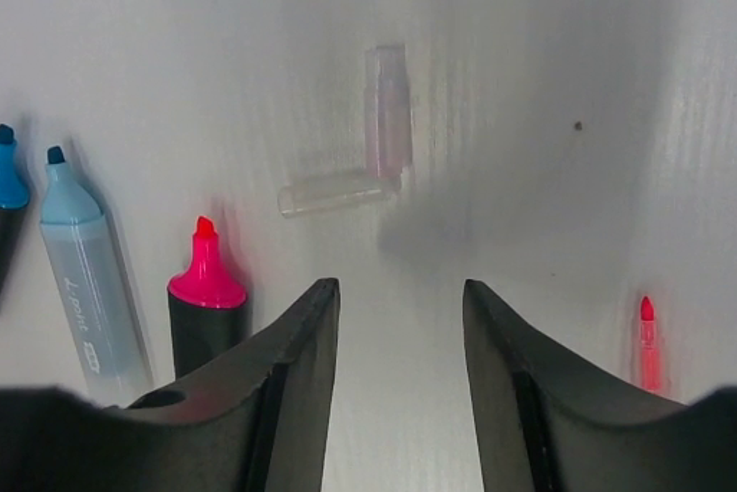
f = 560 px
The side-to-side move that centers the gripper on the red-pink pen at pixel x=651, y=353 is 2.6 inches right.
